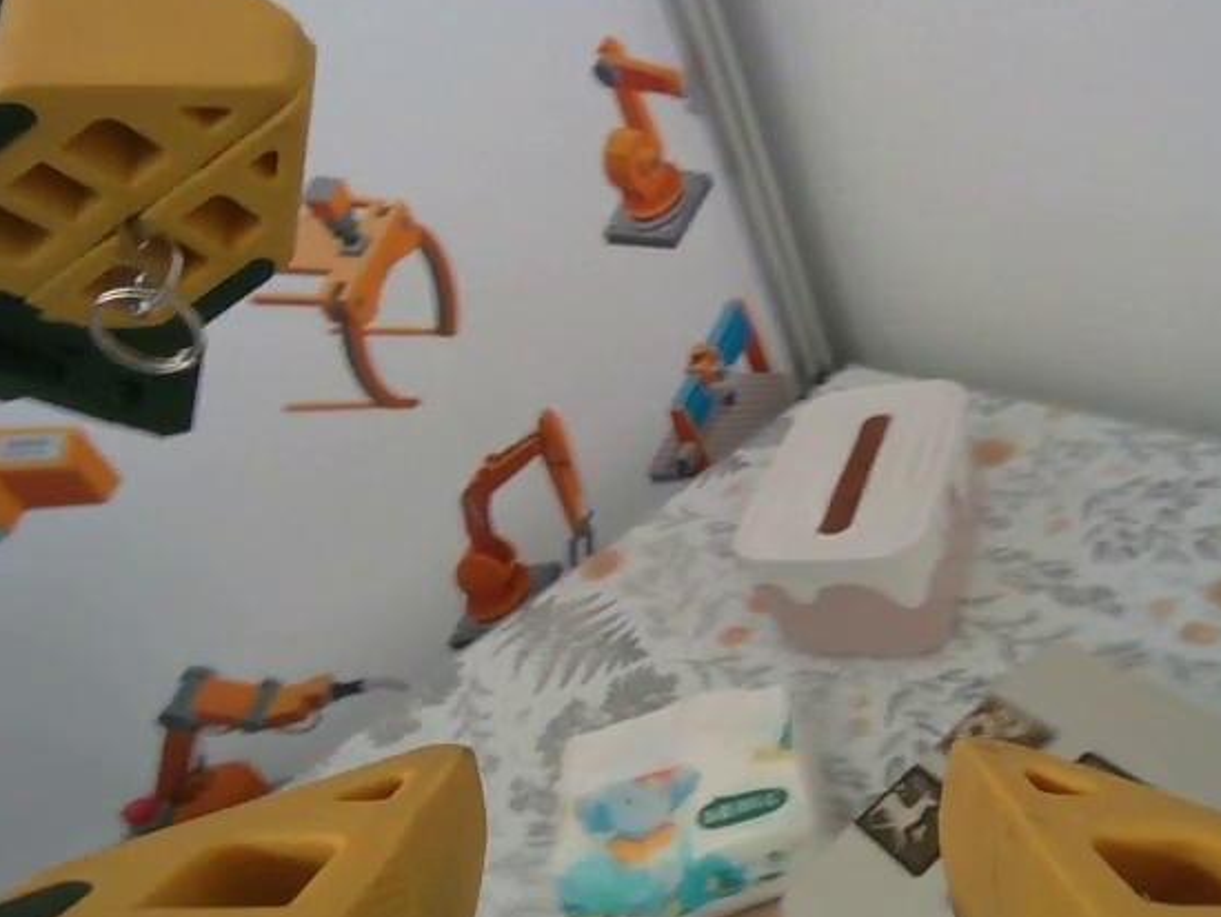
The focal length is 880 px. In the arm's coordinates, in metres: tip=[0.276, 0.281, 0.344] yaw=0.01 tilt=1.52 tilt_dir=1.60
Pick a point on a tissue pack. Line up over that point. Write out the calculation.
Tissue pack: pixel (689, 815)
Spot straight below the gripper: below the picture
Gap right in the picture: about -0.110 m
Gap up in the picture: about 0.228 m
Picture right, in the arm's axes = (cos(yaw), sin(yaw)) = (cos(0.01), sin(0.01)) = (1.000, 0.010)
Picture up, in the arm's axes = (-sin(yaw), cos(yaw)) = (-0.010, 1.000)
Move = gap right * picture right + gap up * picture up = -0.110 * (1.000, 0.010) + 0.228 * (-0.010, 1.000) = (-0.112, 0.227) m
Goal = tip + move = (0.276, 0.281) + (-0.112, 0.227) = (0.164, 0.508) m
Length of the move = sqrt((-0.112)^2 + 0.227^2) = 0.253 m
Lined up already (within 0.02 m)? 0.253 >= 0.02, so no
